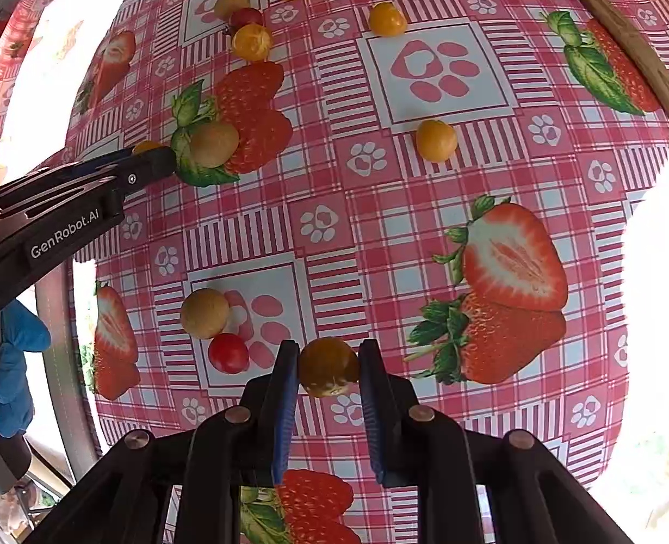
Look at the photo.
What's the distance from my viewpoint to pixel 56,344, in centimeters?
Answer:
It's about 18.9 centimeters away.
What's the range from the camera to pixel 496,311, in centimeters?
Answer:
I'd say 14.3 centimeters.
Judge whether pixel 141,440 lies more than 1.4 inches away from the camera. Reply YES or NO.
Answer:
YES
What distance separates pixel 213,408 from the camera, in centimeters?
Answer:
Pixel 213,408 sits about 17.5 centimeters away.
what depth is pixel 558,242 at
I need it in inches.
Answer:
Roughly 5.4 inches from the viewpoint.
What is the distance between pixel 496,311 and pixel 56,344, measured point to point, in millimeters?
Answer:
Around 296 millimeters.
